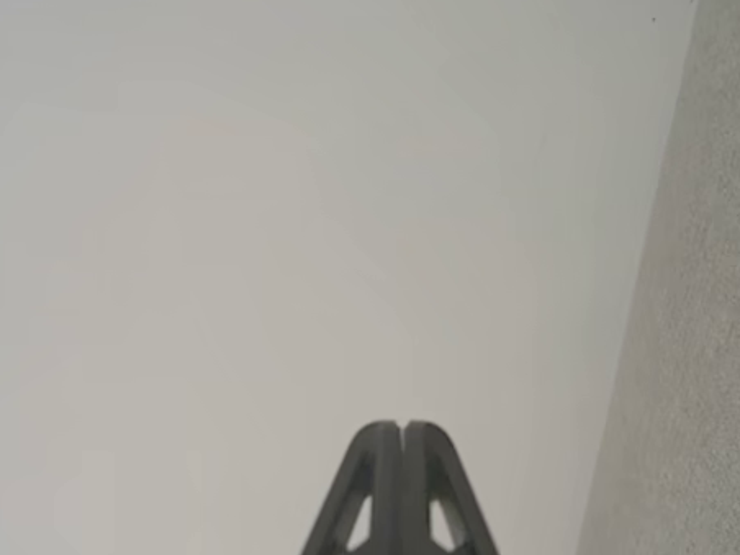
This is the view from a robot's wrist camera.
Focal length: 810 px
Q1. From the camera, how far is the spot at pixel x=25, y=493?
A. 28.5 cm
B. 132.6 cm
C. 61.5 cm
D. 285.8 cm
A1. C. 61.5 cm

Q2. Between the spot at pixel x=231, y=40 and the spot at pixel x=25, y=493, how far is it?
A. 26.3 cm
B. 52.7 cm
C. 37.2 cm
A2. C. 37.2 cm

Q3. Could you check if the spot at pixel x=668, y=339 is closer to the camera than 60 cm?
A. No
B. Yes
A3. B. Yes

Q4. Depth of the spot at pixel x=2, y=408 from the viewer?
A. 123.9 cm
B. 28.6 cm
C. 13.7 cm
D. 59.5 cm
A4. D. 59.5 cm

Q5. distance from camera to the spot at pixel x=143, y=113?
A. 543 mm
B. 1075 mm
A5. A. 543 mm

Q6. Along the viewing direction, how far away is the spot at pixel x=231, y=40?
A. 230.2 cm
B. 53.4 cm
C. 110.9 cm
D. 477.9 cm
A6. B. 53.4 cm

